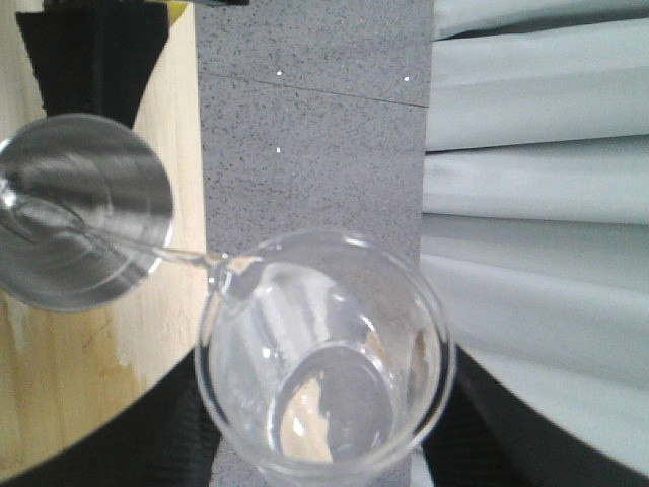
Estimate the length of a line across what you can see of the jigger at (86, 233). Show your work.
Physical span ≈ 4.6 cm
Edge pixels: (86, 115), (86, 308)
Apparent span = 308 - 115 = 193 px
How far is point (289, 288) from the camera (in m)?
0.109
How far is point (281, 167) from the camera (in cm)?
39.4
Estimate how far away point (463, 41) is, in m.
0.530
